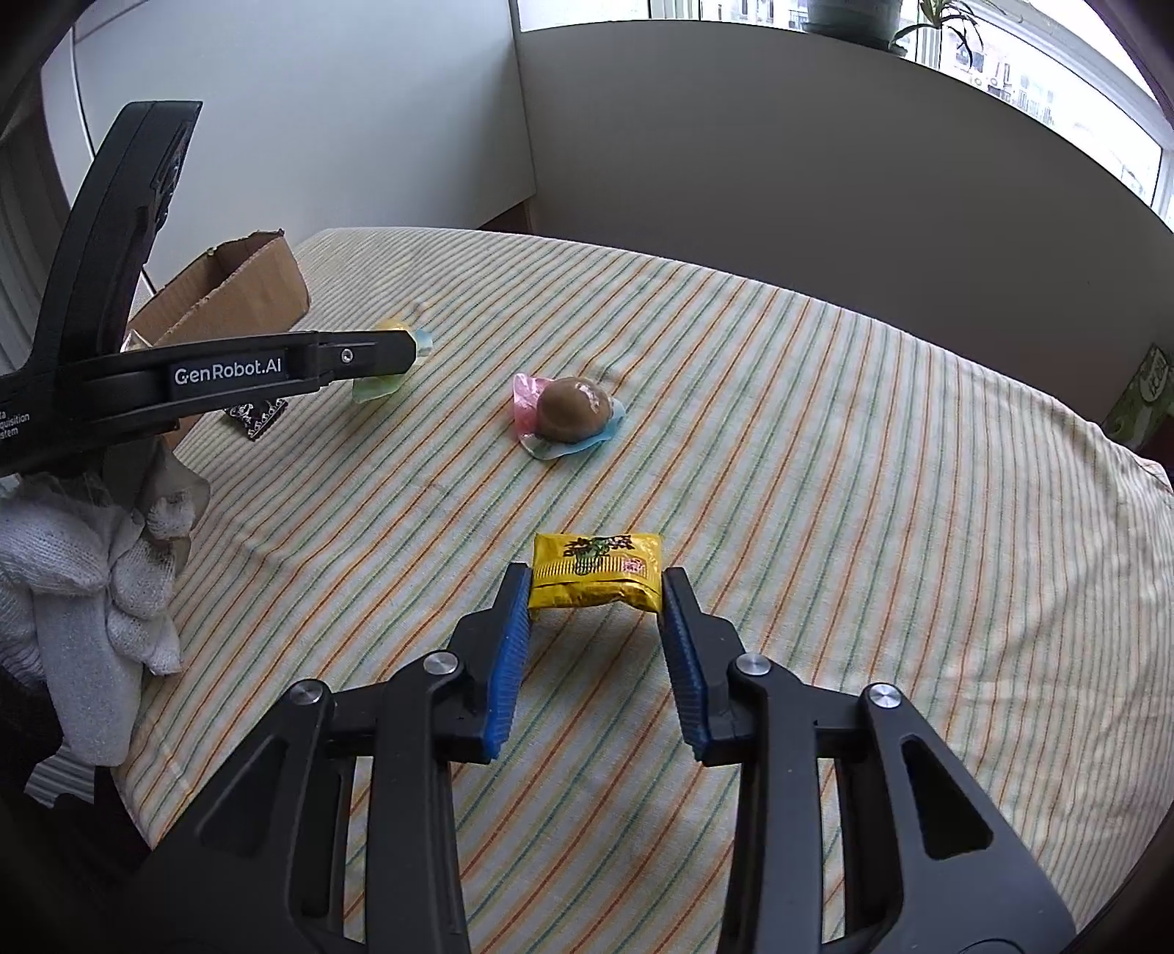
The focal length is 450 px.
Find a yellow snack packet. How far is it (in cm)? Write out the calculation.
Pixel: (577, 571)
Edge pixels: (532, 570), (660, 573)
Size in pixels = √((660 − 532)² + (573 − 570)²) = 128 px
Physical size ≈ 3.3 cm
Depth = focal length × physical size / size in pixels = 450 × 3.3 / 128 = 11.6 cm
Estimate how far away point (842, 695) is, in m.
0.07
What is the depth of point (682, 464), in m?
0.16
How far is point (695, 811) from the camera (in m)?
0.09
